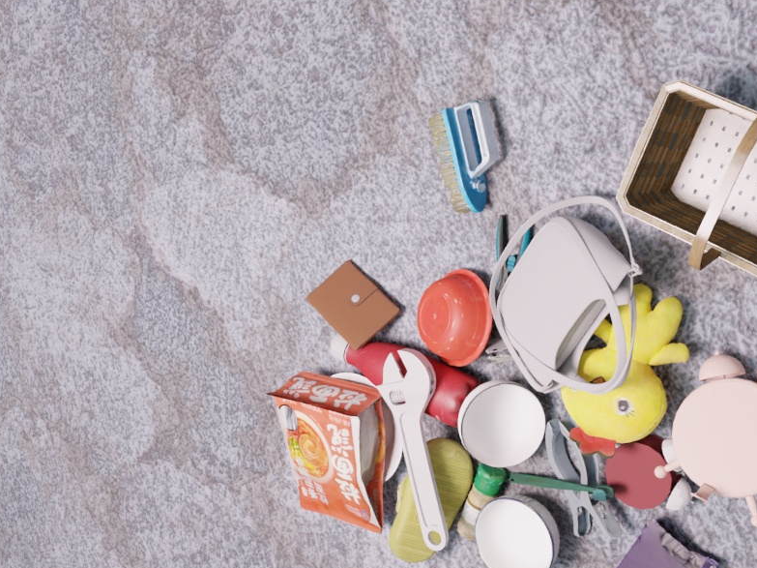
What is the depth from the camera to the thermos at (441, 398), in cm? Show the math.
Edges: (333, 336), (461, 405)
True size across the view ≈ 20.3 cm
Size in the image = √((461 − 333)² + (405 − 336)²) = 145 px
Focal length ≈ 890 px
Distance = focal length × true size / size in the image = 890 × 20.3 / 145 = 124.6 cm
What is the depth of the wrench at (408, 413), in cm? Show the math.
Edges: (414, 349), (432, 551)
True size across the view ≈ 26.9 cm
Size in the image = √((432 − 414)² + (551 − 349)²) = 203 px
Distance = focal length × true size / size in the image = 890 × 26.9 / 203 = 117.9 cm
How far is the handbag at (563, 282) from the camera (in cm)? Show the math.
Edges: (588, 195), (589, 393)
True size across the view ≈ 22.9 cm
Size in the image = √((589 − 588)² + (393 − 195)²) = 198 px
Distance = focal length × true size / size in the image = 890 × 22.9 / 198 = 102.9 cm
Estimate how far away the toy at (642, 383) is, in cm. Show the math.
Edges: (675, 297), (583, 453)
True size across the view ≈ 21.4 cm
Size in the image = √((675 − 583)² + (453 − 297)²) = 181 px
Distance = focal length × true size / size in the image = 890 × 21.4 / 181 = 105.2 cm
